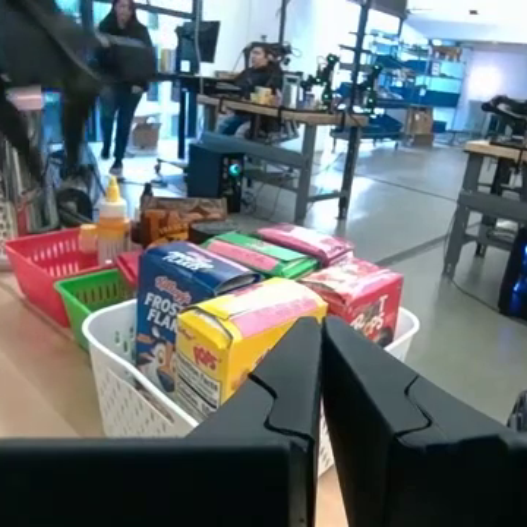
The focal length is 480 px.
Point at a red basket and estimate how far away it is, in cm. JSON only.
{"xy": [57, 262], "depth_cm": 50.3}
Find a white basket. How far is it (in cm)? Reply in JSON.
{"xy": [142, 415], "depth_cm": 25.4}
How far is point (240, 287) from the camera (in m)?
0.270
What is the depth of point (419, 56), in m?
3.793
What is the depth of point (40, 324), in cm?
43.9
